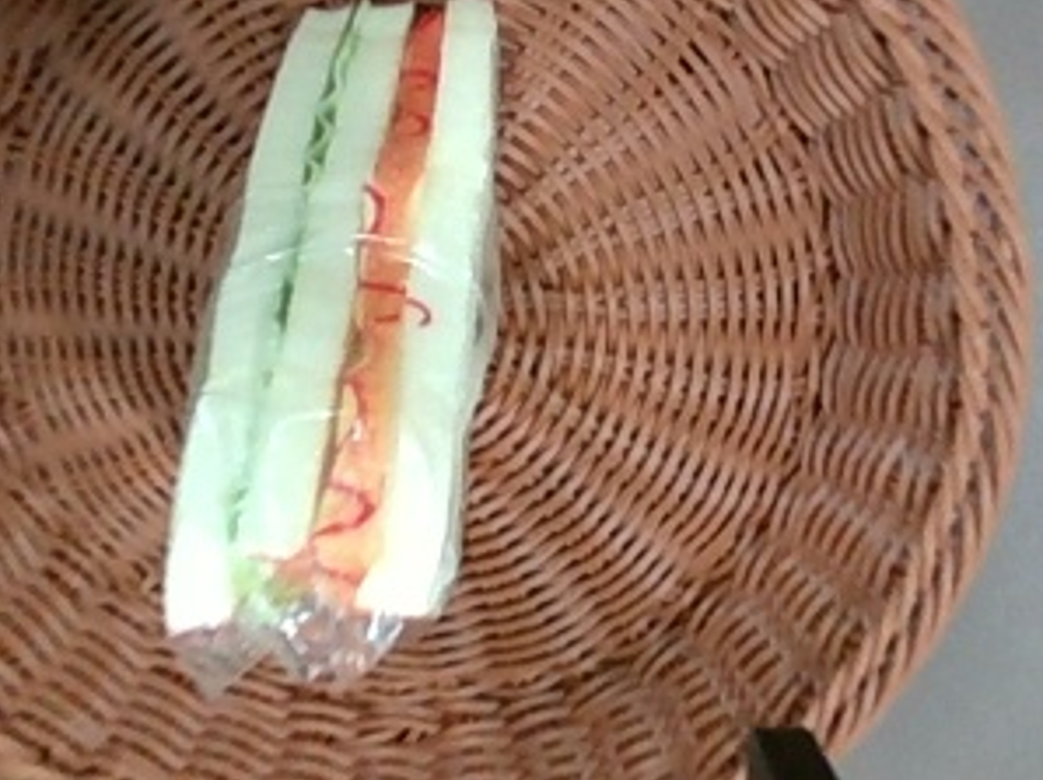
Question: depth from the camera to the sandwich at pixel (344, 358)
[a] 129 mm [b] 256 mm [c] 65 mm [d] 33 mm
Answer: [b]

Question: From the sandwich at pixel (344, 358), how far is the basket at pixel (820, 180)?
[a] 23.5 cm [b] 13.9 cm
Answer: [b]

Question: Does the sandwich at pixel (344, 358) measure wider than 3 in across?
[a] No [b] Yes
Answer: [a]

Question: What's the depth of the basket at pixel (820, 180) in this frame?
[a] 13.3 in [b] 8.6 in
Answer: [a]

